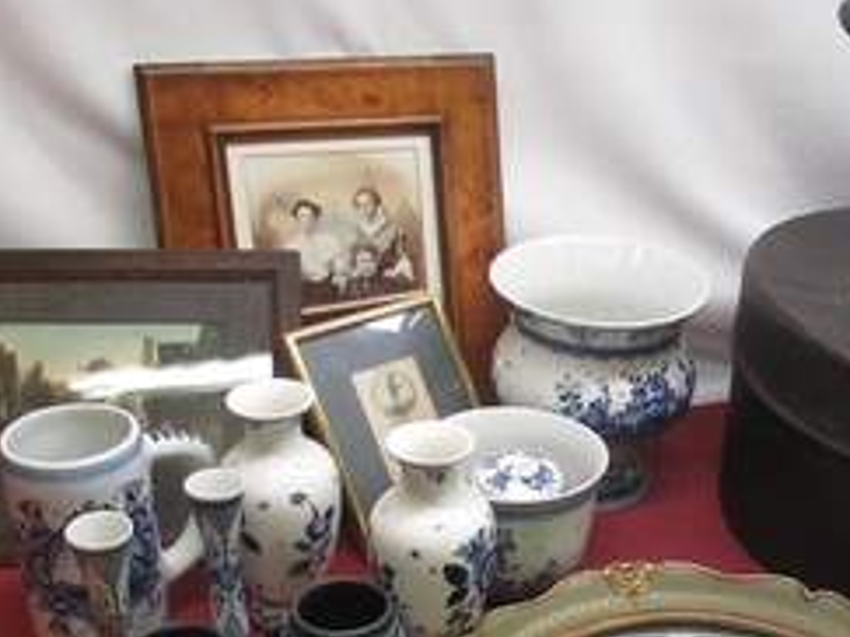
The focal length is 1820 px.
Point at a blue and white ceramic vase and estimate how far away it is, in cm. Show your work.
Position in the image: (599, 341)
Edge pixels: (557, 236), (645, 491)
Size in pixels = sqrt((645 - 557)**2 + (491 - 236)**2) = 270 px
Actual size ~ 22.8 cm
Distance from the camera = focal length * actual size / size in pixels = 1820 * 22.8 / 270 = 153.7 cm
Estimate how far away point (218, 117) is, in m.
1.521
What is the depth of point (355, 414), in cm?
151.4
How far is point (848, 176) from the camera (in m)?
1.748
